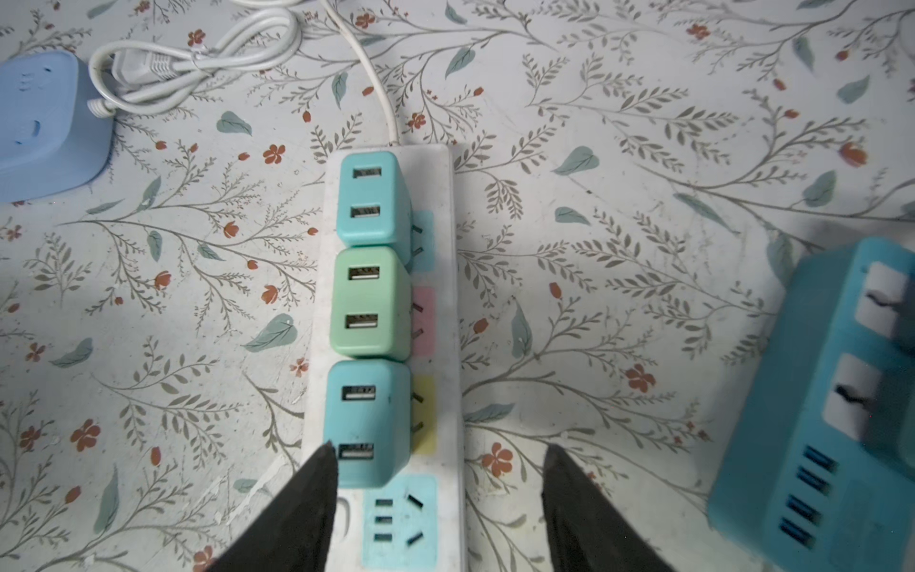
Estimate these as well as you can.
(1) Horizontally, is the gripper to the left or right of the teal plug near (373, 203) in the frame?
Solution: right
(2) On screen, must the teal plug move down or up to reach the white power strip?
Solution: down
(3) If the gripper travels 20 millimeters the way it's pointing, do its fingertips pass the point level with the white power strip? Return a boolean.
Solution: false
